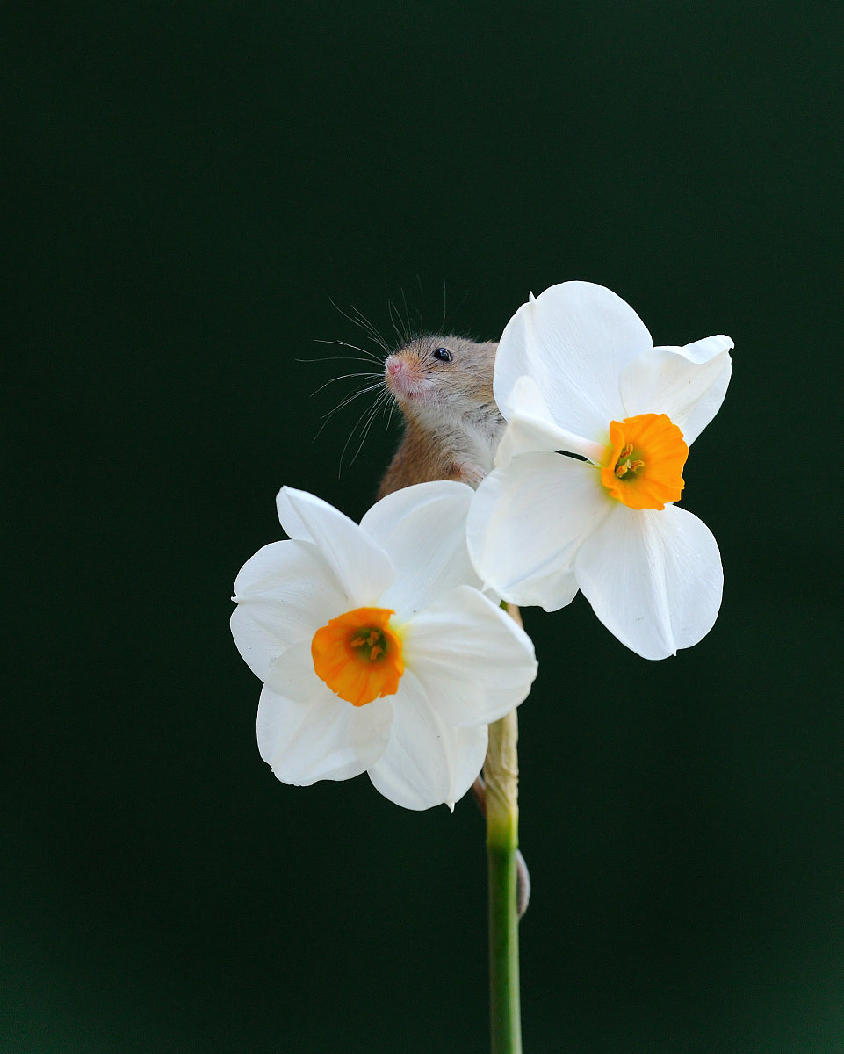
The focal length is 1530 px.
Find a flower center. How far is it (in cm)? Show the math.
Position in the image: (645, 462)
Endpoints: (639, 508), (652, 413)
Apparent size = √((652 - 639)² + (508 - 413)²) = 96 px
Physical size ≈ 1.4 cm
Depth = focal length × physical size / apparent size = 1530 × 1.4 / 96 = 22.3 cm
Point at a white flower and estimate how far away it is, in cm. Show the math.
Position in the image: (620, 474)
Endpoints: (575, 281), (623, 642)
Apparent size = √((623 - 575)² + (642 - 281)²) = 364 px
Physical size ≈ 5.3 cm
Depth = focal length × physical size / apparent size = 1530 × 5.3 / 364 = 22.3 cm
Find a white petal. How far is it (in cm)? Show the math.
Position in the image: (536, 527)
Endpoints: (506, 599), (563, 458)
Apparent size = √((563 - 506)² + (599 - 458)²) = 152 px
Physical size ≈ 2.2 cm
Depth = focal length × physical size / apparent size = 1530 × 2.2 / 152 = 22.1 cm
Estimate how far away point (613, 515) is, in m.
0.23
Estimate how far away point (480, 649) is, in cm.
21.1
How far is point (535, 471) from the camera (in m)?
0.22
